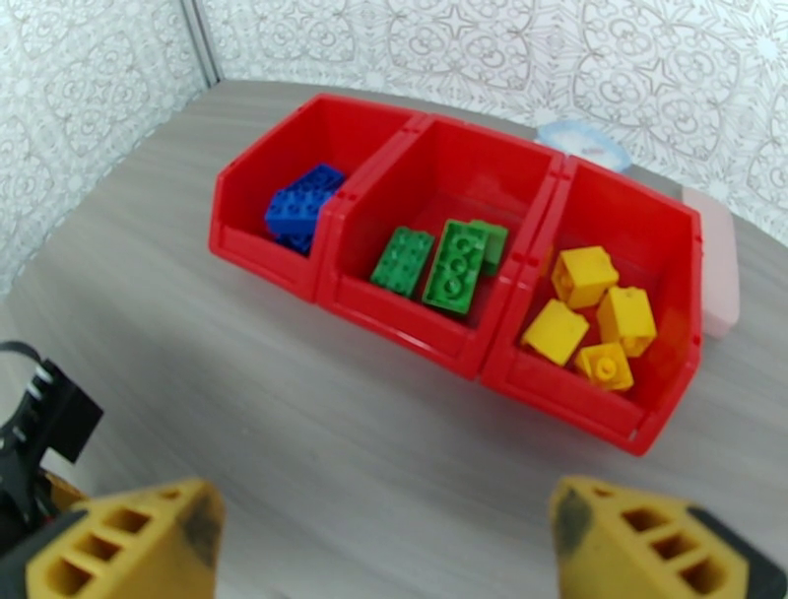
> Which one would leave less free room on a small plate if set down on it, the red tray @ x=649, y=233 or the green lego @ x=458, y=260?
the red tray
> If you need the shorter item, which of the red tray @ x=649, y=233 or the green lego @ x=458, y=260 should you not choose?
the red tray
